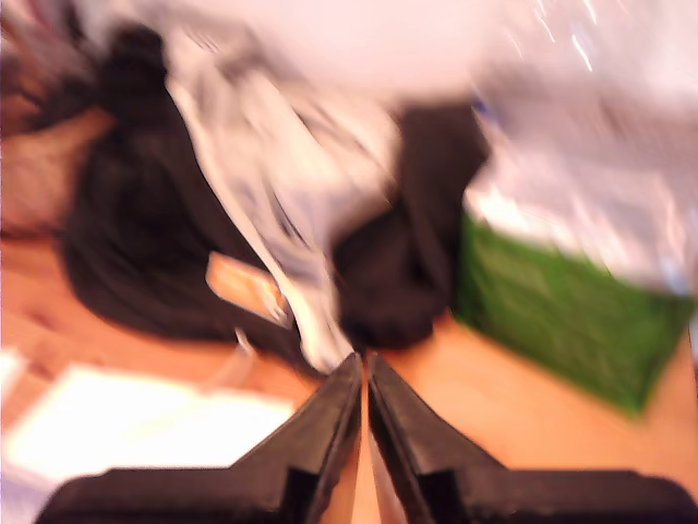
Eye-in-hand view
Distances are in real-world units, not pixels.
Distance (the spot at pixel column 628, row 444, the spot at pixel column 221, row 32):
23.8 inches.
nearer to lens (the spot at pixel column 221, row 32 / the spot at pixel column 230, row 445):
The spot at pixel column 230, row 445.
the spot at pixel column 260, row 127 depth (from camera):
19.8 inches.
